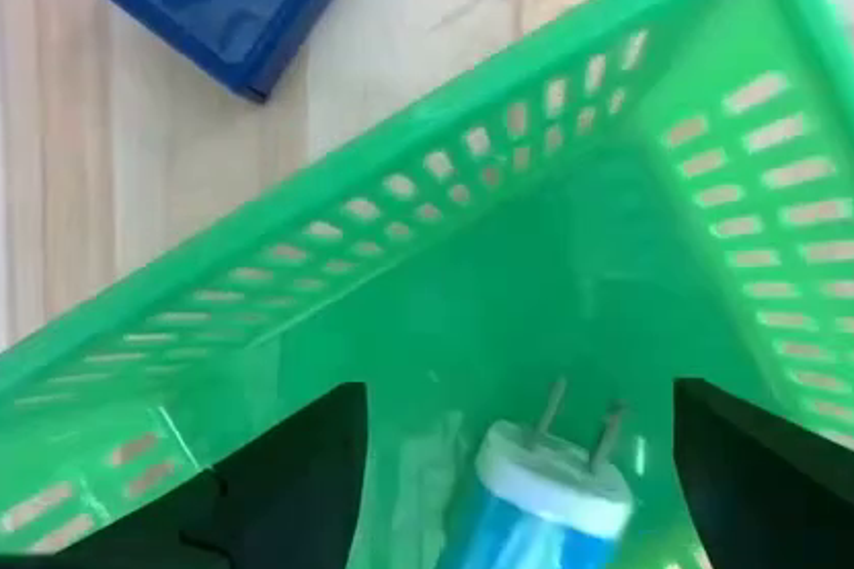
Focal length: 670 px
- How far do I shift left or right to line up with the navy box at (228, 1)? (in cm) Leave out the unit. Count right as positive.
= -6
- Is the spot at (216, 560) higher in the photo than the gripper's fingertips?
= nope
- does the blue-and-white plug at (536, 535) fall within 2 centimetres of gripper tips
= nope
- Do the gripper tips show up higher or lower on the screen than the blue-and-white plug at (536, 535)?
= higher
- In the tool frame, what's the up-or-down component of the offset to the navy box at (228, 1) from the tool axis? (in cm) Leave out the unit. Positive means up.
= 7
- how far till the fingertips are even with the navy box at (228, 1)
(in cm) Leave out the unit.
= 5
